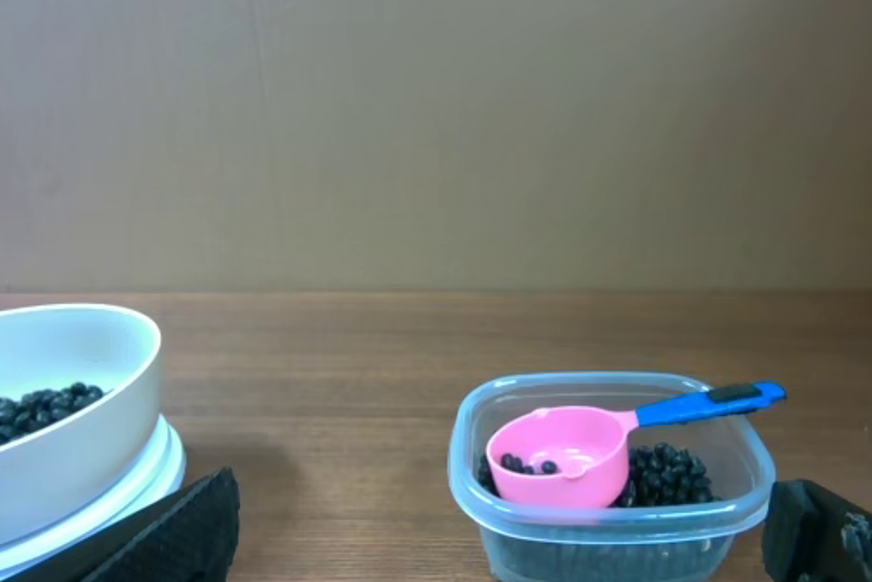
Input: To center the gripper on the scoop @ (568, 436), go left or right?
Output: right
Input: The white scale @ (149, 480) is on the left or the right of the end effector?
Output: left
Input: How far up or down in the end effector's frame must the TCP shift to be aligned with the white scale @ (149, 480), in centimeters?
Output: 15.3 cm down
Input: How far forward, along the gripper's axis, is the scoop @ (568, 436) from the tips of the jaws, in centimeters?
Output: approximately 18.0 cm
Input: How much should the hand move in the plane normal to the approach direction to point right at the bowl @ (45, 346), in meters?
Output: 0.298 m to the left and 0.103 m down
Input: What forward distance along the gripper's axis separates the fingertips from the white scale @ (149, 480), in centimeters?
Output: approximately 17.0 cm
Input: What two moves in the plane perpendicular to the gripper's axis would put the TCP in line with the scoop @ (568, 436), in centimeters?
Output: 3.1 cm to the right and 12.7 cm down
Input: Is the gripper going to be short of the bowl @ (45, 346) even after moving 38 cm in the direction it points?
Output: no
